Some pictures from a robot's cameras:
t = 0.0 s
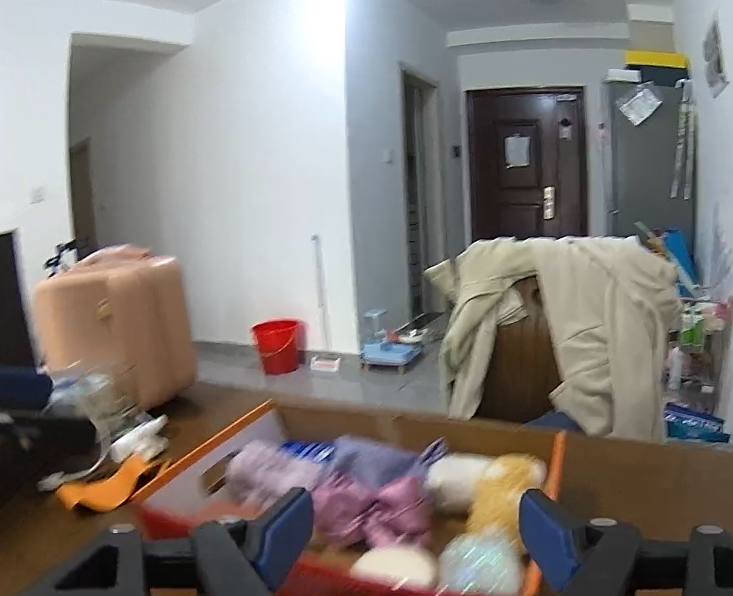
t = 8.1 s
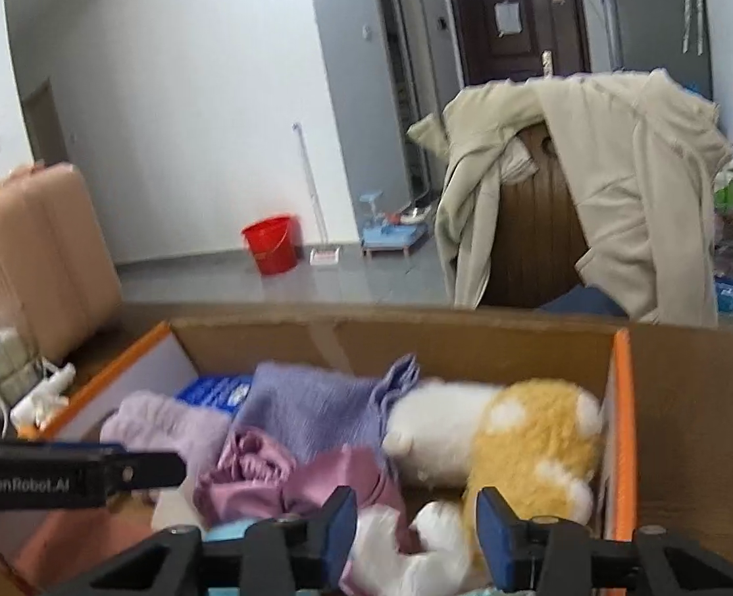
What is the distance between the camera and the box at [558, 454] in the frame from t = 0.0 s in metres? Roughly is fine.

Looks like 0.4 m.

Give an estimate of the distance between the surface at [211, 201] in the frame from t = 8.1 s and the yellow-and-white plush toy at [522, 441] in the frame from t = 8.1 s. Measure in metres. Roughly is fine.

3.3 m

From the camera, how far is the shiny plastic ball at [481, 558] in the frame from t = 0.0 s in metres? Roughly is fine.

I'd estimate 0.3 m.

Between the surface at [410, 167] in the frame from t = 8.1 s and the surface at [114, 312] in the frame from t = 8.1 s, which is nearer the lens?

The closer one is the surface at [114, 312] in the frame from t = 8.1 s.

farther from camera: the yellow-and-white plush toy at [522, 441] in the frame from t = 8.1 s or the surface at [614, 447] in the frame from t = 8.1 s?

That's the yellow-and-white plush toy at [522, 441] in the frame from t = 8.1 s.

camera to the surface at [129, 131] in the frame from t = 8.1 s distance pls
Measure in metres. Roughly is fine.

I'd estimate 3.2 m.

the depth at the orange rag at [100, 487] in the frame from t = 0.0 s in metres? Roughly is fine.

I'd estimate 0.5 m.

